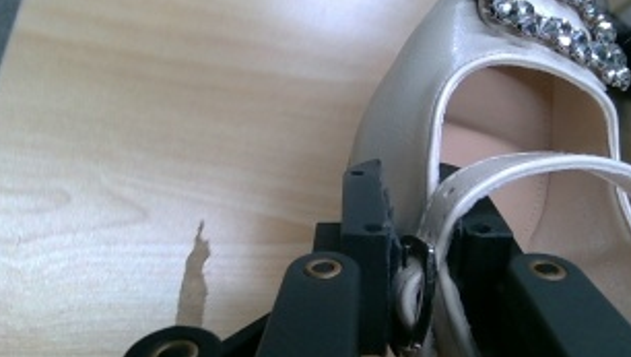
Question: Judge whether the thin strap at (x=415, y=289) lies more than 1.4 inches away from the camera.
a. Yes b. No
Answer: a

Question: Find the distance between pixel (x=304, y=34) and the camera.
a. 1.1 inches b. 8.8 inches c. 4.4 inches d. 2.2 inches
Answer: b

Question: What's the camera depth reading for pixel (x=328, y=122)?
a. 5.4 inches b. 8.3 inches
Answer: b

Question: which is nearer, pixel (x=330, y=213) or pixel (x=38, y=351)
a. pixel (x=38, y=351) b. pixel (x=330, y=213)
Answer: a

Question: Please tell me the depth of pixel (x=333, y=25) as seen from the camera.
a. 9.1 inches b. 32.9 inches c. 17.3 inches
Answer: a

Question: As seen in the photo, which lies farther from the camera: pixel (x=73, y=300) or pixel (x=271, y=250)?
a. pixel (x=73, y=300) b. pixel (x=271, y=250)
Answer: b

